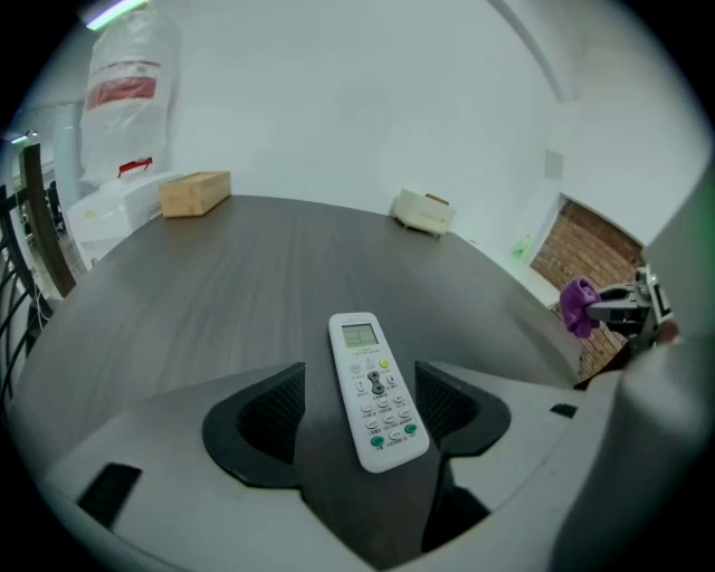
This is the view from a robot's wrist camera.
In the real scene, the spot at (483,173) and the spot at (273,314) are separated by one hundred seven centimetres, point to point.
Relative to the camera, the spot at (390,171) sits at a depth of fifty-eight centimetres.
Between the spot at (288,403) and the spot at (323,135), the object deeper in the scene is the spot at (323,135).
A straight line from the spot at (390,171) to the spot at (288,403) would be seventy-two centimetres long.
The spot at (273,314) lies at roughly sixteen centimetres from the camera.
The spot at (483,173) has a depth from the camera of sixty-seven centimetres.
The image puts the spot at (268,227) at a depth of thirty-two centimetres.
